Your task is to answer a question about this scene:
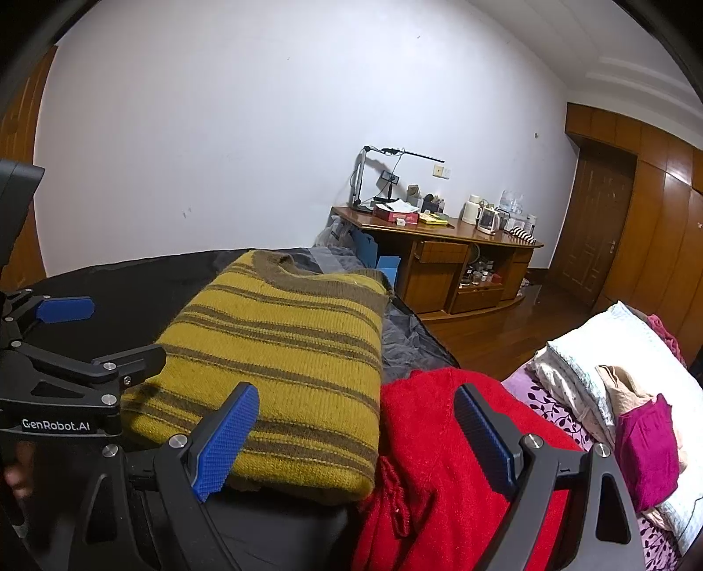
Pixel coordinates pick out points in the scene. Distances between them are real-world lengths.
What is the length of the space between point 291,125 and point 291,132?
4.9 centimetres

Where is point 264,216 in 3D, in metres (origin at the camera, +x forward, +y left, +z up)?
(1.642, 0.580, 0.535)

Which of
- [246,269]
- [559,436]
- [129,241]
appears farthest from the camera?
[129,241]

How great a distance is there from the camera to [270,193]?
1.591m

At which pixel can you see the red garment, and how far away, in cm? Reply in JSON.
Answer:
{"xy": [440, 461], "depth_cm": 17.2}

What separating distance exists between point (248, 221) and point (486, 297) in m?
1.859

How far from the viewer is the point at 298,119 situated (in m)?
1.424

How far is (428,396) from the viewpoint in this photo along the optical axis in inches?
9.57

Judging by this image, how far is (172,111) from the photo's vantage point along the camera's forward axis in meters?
1.022

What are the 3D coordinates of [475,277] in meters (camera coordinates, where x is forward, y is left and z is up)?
(1.975, -0.950, 0.171)

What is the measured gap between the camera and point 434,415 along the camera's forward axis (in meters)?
0.222

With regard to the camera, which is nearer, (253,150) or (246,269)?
(246,269)

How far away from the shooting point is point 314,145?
156.4cm

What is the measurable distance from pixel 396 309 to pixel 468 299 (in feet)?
5.538

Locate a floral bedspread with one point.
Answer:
(556, 419)

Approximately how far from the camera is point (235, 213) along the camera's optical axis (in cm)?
153.3

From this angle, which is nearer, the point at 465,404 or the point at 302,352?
the point at 465,404

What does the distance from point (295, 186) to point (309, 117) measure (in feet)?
1.560

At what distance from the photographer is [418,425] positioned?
208 mm
